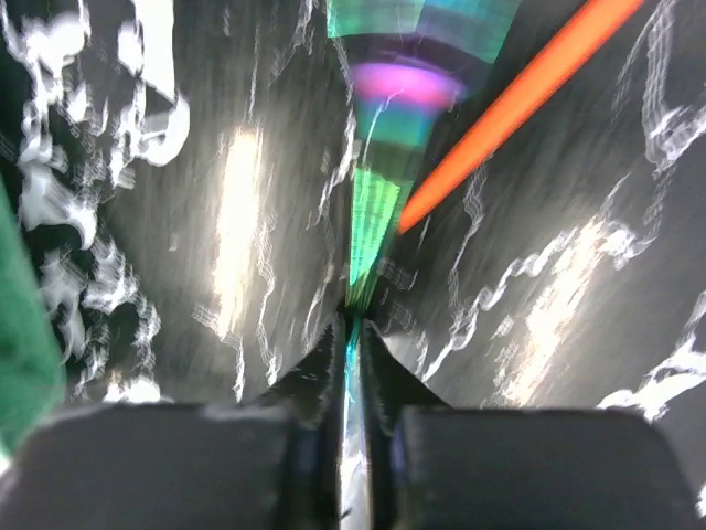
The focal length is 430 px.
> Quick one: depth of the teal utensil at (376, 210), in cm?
12.8 cm.
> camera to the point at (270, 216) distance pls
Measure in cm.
The point at (270, 216) sits about 13.7 cm away.
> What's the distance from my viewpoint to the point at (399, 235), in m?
That's 0.134 m.
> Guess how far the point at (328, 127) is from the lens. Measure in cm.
The point at (328, 127) sits about 12.3 cm away.
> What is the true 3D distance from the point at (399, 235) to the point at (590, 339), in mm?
The distance is about 72 mm.
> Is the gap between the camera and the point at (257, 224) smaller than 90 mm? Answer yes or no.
No.
